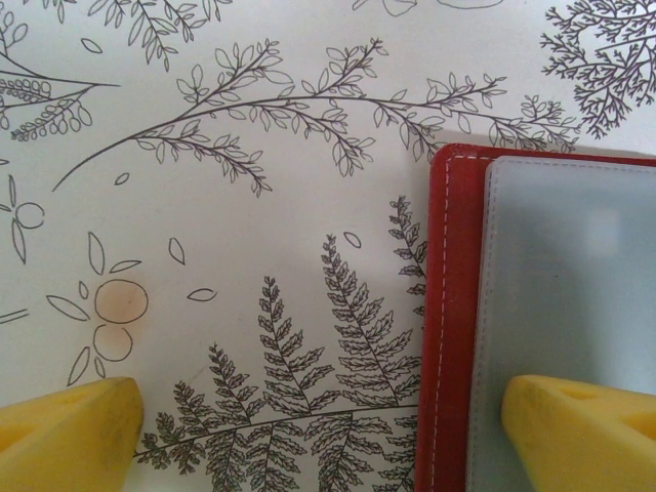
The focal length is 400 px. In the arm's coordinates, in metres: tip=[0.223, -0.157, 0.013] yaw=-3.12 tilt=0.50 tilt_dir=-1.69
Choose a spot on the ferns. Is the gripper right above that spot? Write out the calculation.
Ferns: at (297, 359)
Going straight down, the gripper lands at: (337, 387)
Offset right in the picture ≈ -0.010 m
Offset up in the picture ≈ 0.007 m
Picture right, in the arm's axes = (cos(yaw), sin(yaw)) = (cos(-3.12), sin(-3.12)) = (-1.000, -0.022)
Picture up, in the arm's axes = (-sin(yaw), cos(yaw)) = (0.022, -1.000)
Move = offset right × picture right + offset up × picture up = -0.010 × (-1.000, -0.022) + 0.007 × (0.022, -1.000) = (0.010, -0.007) m
Target = tip + move = (0.223, -0.157) + (0.010, -0.007) = (0.233, -0.164) m
Length of the move = √(0.010² + (-0.007)²) = 0.012 m
Lined up (within 0.02 m)? 0.012 < 0.02, so yes
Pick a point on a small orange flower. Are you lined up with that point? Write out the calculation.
Small orange flower: at (121, 302)
Going straight down, the gripper lands at: (337, 387)
Offset right in the picture ≈ -0.052 m
Offset up in the picture ≈ 0.021 m
Picture right, in the arm's axes = (cos(yaw), sin(yaw)) = (cos(-3.12), sin(-3.12)) = (-1.000, -0.022)
Picture up, in the arm's axes = (-sin(yaw), cos(yaw)) = (0.022, -1.000)
Move = offset right × picture right + offset up × picture up = -0.052 × (-1.000, -0.022) + 0.021 × (0.022, -1.000) = (0.052, -0.020) m
Target = tip + move = (0.223, -0.157) + (0.052, -0.020) = (0.275, -0.177) m
Length of the move = √(0.052² + (-0.020)²) = 0.056 m
Lined up (within 0.02 m)? 0.056 ≥ 0.02, so no
